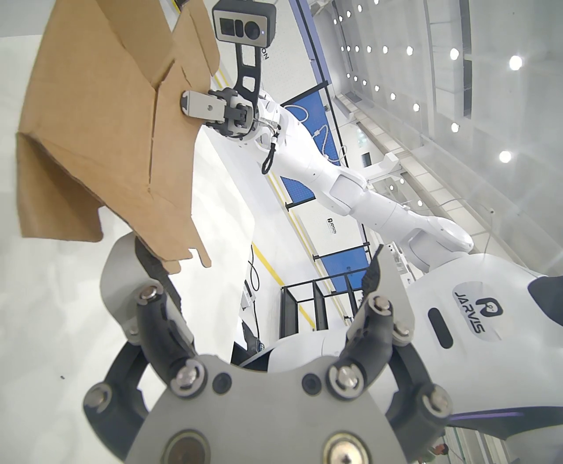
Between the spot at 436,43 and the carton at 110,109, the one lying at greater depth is the spot at 436,43.
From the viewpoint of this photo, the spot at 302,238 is 3.96 metres away.
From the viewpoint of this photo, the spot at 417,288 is 0.42 metres away.
